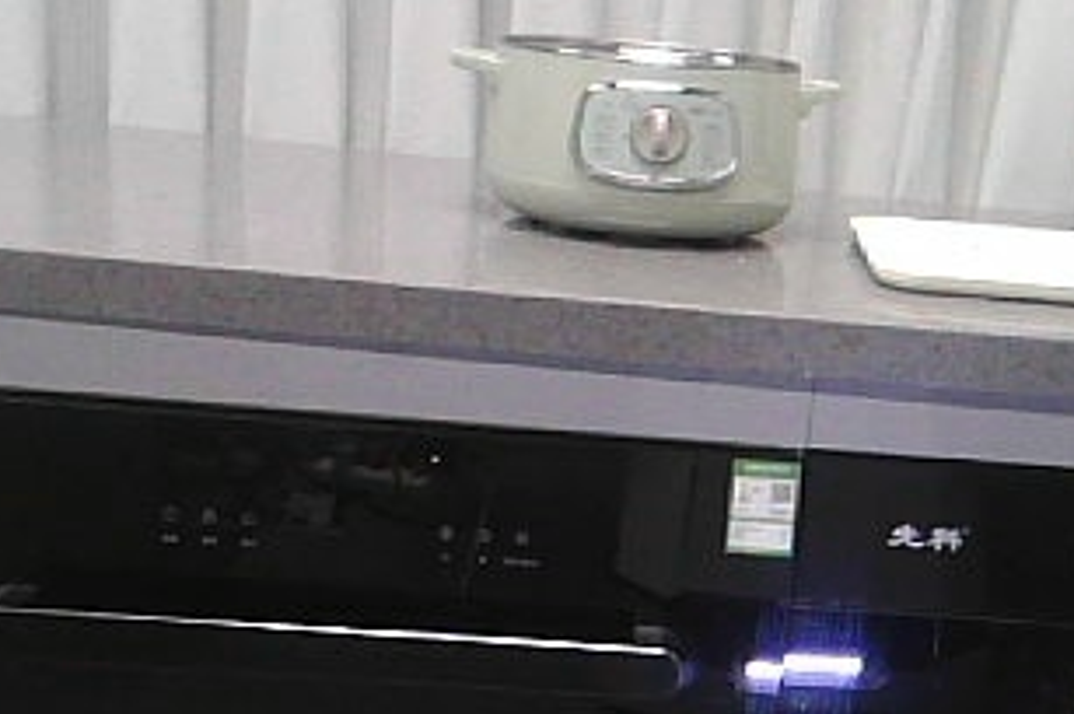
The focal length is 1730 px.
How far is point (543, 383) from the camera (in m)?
1.04
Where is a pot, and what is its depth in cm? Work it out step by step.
Location: (617, 138)
Endpoints: (483, 129), (794, 147)
Size in pixels = sqrt((794 - 483)^2 + (147 - 129)^2) = 312 px
Actual size ≈ 23.1 cm
Depth = focal length * actual size / size in pixels = 1730 * 23.1 / 312 = 128.1 cm
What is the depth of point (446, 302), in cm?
102.2
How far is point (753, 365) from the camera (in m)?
1.04
